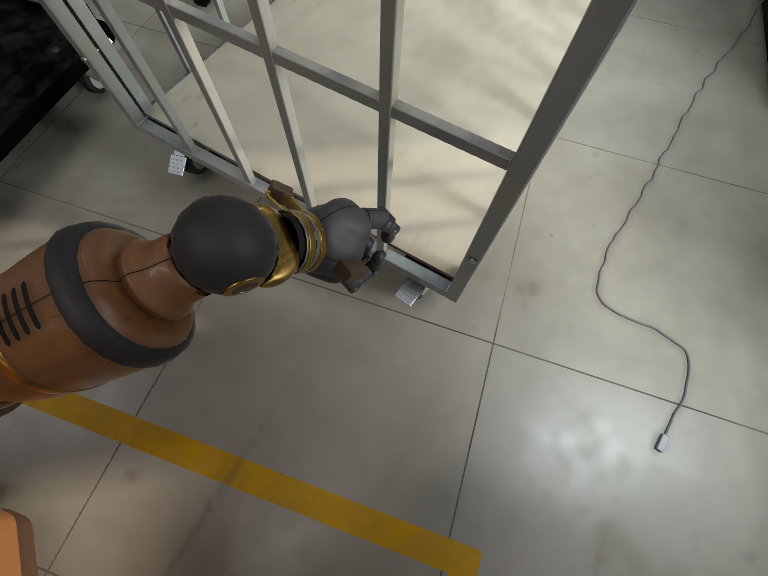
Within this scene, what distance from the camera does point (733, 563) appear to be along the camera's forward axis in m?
0.660

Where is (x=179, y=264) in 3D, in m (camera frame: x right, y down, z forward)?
(-0.144, -0.017, 0.258)

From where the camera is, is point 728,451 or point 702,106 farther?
point 702,106

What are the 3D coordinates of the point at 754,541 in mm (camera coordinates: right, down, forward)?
(681, 466, 674)

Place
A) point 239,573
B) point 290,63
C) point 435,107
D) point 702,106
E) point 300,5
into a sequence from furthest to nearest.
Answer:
point 702,106, point 300,5, point 435,107, point 239,573, point 290,63

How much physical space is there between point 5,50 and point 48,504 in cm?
105.4

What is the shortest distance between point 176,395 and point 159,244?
600mm

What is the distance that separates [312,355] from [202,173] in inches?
22.63

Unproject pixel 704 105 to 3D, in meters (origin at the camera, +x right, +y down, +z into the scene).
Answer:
(0.965, -0.549, 1.104)

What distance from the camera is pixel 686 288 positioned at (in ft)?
2.848

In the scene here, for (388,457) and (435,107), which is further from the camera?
(435,107)

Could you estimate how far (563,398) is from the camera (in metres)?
0.763

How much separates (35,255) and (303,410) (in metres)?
0.567

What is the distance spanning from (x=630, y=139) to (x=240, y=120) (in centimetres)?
104.8

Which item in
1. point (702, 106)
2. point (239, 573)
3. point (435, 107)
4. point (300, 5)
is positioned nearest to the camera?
point (239, 573)

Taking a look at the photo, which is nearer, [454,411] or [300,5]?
[454,411]

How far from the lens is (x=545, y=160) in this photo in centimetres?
100.6

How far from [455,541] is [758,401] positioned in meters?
0.703

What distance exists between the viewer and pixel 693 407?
0.763m

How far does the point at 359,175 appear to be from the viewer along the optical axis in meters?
0.769

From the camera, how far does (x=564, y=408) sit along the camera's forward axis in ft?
2.479

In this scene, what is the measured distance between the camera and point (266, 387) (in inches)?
29.75

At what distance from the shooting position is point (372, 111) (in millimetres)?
840
